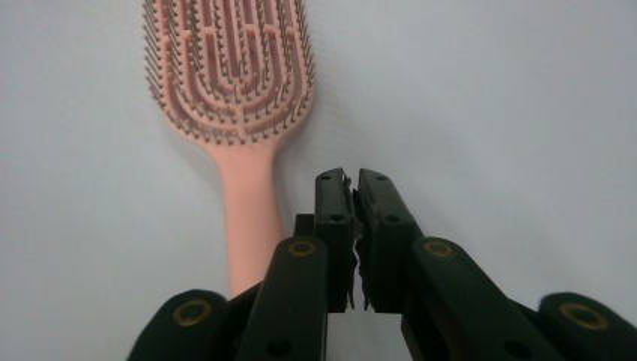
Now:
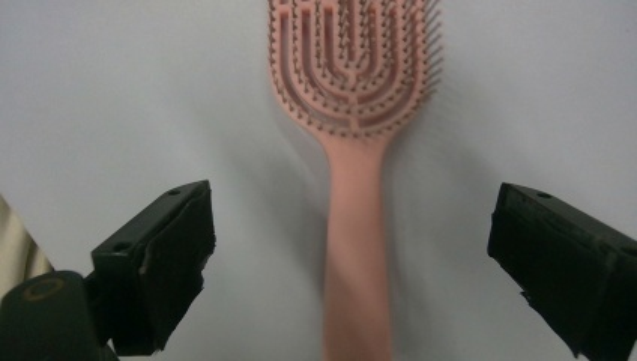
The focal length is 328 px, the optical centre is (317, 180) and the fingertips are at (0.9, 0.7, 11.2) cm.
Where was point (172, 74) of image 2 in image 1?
[55, 110]
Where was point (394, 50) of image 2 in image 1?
[275, 64]
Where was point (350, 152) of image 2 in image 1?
[239, 158]
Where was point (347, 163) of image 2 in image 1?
[237, 167]
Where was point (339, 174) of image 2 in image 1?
[230, 181]
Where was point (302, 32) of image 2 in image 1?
[186, 57]
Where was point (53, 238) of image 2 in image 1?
out of view
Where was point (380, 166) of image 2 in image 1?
[270, 166]
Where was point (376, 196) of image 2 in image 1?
[270, 197]
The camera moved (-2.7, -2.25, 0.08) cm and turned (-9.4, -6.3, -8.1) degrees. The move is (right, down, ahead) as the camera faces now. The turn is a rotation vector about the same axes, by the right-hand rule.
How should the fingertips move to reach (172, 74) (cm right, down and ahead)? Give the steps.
Match in image 1: (55, 110)
Lens distortion: small
Without the rotation = (55, 110) rotated by (9.4, 6.3, 8.1) degrees = (112, 25)
Parallax in x = 112 − 172 = -60 px
Pixels from centre = 112 − 317 = -205 px
Depth = (focal length × move right − pixels from centre × move ahead) / parallax = (328 × (-2.7) − (-205) × 0.08) / (-60) = (-885.6 − (-16.4)) / (-60) = -869.2 / (-60) = 14.5 cm
Right of the camera = (x − centre x) × depth / focal length = (172 − 317) × 14.5 / 328 = -6.4 cm
Down from the camera = (y − centre y) × depth / focal length = (74 − 180) × 14.5 / 328 = -4.7 cm
Offset = (right, down, depth) − fingertips = (-6.4, -4.7, 14.5) − (0.9, 0.7, 11.2) = (-7.3, -5.4, 3.3) cm
Between the fingers? no
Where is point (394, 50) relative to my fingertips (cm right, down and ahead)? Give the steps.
Match in image 1: (275, 64)
Lens distortion: small
Without the rotation = (275, 64) rotated by (9.4, 6.3, 8.1) degrees = (331, -3)
Parallax in x = 331 − 394 = -63 px
Pixels from centre = 331 − 317 = 14 px
Depth = (focal length × move right − pixels from centre × move ahead) / parallax = (328 × (-2.7) − 14 × 0.08) / (-63) = (-885.6 − 1.12) / (-63) = -886.72 / (-63) = 14.1 cm
Right of the camera = (x − centre x) × depth / focal length = (394 − 317) × 14.1 / 328 = 3.3 cm
Down from the camera = (y − centre y) × depth / focal length = (50 − 180) × 14.1 / 328 = -5.6 cm
Offset = (right, down, depth) − fingertips = (3.3, -5.6, 14.1) − (0.9, 0.7, 11.2) = (2.4, -6.3, 2.9) cm
Between the fingers? no
